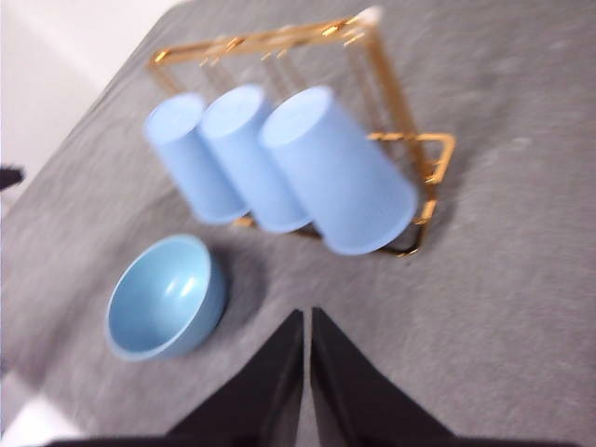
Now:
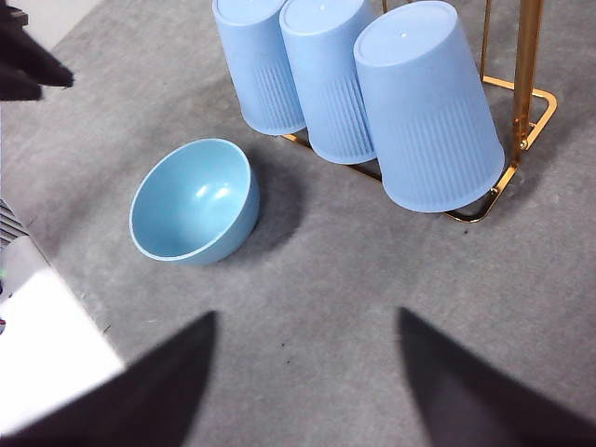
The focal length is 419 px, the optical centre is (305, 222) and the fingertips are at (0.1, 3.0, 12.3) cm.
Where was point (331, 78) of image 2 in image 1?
[255, 164]
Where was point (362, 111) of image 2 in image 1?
[289, 183]
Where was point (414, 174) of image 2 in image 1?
[343, 222]
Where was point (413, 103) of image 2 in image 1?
[320, 166]
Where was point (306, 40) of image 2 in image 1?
[225, 138]
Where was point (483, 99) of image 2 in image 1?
[376, 149]
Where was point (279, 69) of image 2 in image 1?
[214, 166]
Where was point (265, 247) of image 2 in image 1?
[239, 323]
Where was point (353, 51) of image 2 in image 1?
[264, 138]
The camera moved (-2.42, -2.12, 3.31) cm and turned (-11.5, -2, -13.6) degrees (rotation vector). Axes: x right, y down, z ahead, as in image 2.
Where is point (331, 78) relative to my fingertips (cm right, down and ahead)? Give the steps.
Match in image 1: (255, 164)
Lens distortion: small
Without the rotation = (255, 164) rotated by (11.5, 2, 13.6) degrees = (294, 67)
Parallax in x = 294 − 331 = -37 px
Pixels from centre = 294 − 305 = -11 px
Depth = (focal length × move right − pixels from centre × move ahead) / parallax = (419 × (-2.42) − (-11) × 3.31) / (-37) = (-1013.98 − (-36.41)) / (-37) = -977.57 / (-37) = 26.4 cm
Right of the camera = (x − centre x) × depth / focal length = (331 − 305) × 26.4 / 419 = 1.6 cm
Down from the camera = (y − centre y) × depth / focal length = (78 − 222) × 26.4 / 419 = -9.1 cm
Offset = (right, down, depth) − fingertips = (1.6, -9.1, 26.4) − (0.1, 3.0, 12.3) = (1.5, -12.1, 14.1) cm
Between the fingers? no
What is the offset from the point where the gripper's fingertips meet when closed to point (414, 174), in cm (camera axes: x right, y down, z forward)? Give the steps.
Match in image 1: (343, 222)
Lens distortion: small
Without the rotation = (343, 222) rotated by (11.5, 2, 13.6) degrees = (368, 148)
Parallax in x = 368 − 414 = -46 px
Pixels from centre = 368 − 305 = 63 px
Depth = (focal length × move right − pixels from centre × move ahead) / parallax = (419 × (-2.42) − 63 × 3.31) / (-46) = (-1013.98 − 208.53) / (-46) = -1222.51 / (-46) = 26.6 cm
Right of the camera = (x − centre x) × depth / focal length = (414 − 305) × 26.6 / 419 = 6.9 cm
Down from the camera = (y − centre y) × depth / focal length = (174 − 222) × 26.6 / 419 = -3.0 cm
Offset = (right, down, depth) − fingertips = (6.9, -3.0, 26.6) − (0.1, 3.0, 12.3) = (6.8, -6.0, 14.3) cm
Between the fingers? no
